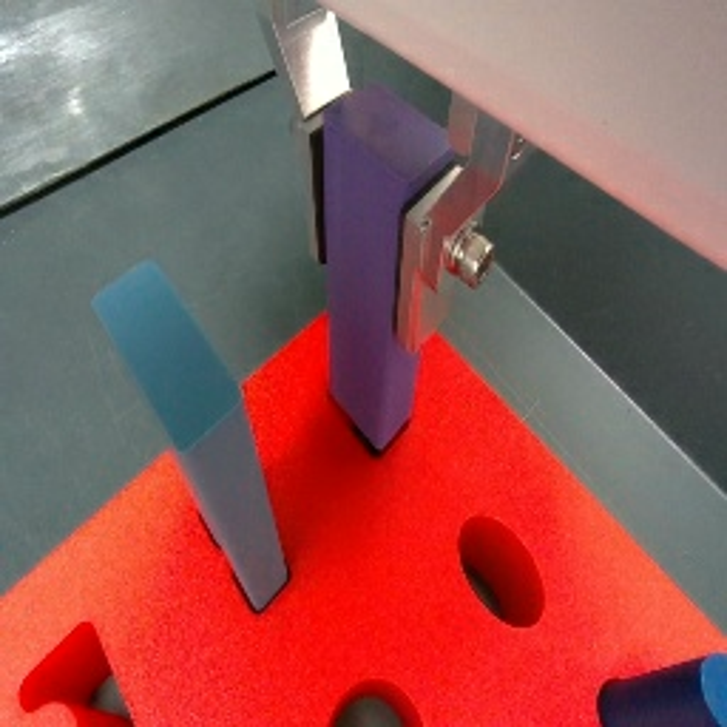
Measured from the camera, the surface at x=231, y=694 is 15.4 cm away.
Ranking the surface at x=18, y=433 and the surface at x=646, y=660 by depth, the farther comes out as the surface at x=18, y=433.
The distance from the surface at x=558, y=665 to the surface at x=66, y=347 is 29.1 cm.
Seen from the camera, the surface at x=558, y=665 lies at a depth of 16.1 cm.
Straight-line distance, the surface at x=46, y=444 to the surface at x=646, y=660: 29.6 cm.
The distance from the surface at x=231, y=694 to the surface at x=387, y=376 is 10.2 cm.
